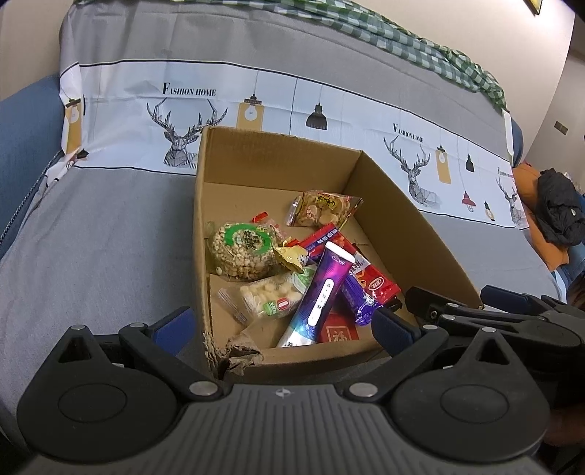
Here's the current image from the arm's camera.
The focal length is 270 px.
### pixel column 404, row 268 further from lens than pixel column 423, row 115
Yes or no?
no

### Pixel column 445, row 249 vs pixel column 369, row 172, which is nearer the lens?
pixel column 445, row 249

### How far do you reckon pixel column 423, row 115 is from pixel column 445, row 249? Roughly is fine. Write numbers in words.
twenty-five inches

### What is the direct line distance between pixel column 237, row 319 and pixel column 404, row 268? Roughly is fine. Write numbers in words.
ten inches

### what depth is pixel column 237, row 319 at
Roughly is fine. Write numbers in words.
eleven inches

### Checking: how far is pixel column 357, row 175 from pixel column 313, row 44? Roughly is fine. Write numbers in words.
fifteen inches

